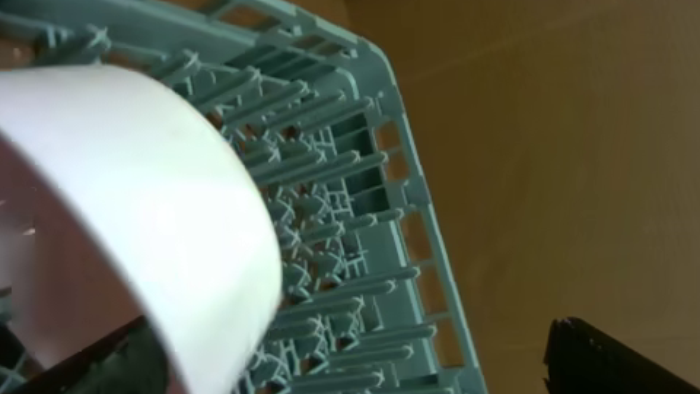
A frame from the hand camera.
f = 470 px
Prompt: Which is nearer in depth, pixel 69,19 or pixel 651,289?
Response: Pixel 69,19

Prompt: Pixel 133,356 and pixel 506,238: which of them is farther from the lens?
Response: Pixel 506,238

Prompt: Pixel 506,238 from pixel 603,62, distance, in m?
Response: Approx. 0.237 metres

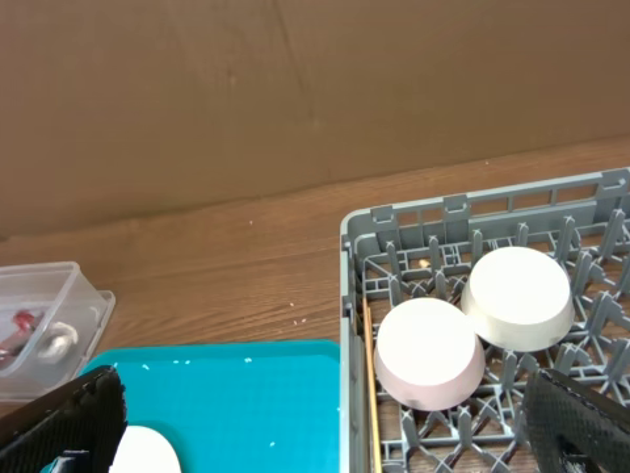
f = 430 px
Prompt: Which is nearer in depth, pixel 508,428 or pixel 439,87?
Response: Pixel 508,428

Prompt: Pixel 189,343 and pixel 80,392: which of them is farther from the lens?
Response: Pixel 189,343

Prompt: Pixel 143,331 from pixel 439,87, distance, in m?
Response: Approx. 0.587 metres

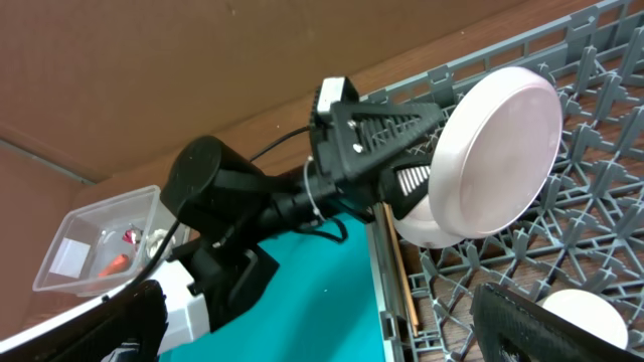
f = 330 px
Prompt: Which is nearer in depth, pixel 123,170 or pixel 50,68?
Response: Pixel 50,68

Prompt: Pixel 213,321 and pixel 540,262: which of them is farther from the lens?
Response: Pixel 540,262

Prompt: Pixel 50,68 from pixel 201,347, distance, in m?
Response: Approx. 0.634 metres

